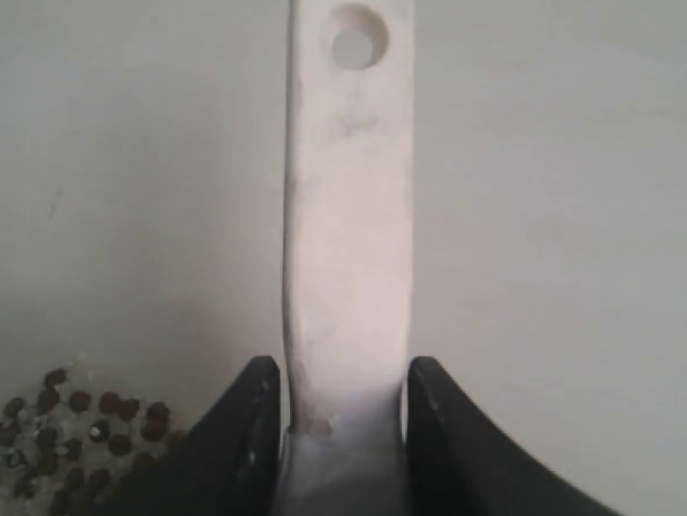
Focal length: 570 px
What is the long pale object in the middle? A handle with a hole
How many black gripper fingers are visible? Two fingers
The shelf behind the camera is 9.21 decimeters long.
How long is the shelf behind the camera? The shelf behind the camera is 9.21 decimeters long.
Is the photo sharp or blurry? Blurry
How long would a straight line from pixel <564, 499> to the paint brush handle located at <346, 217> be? 5 cm.
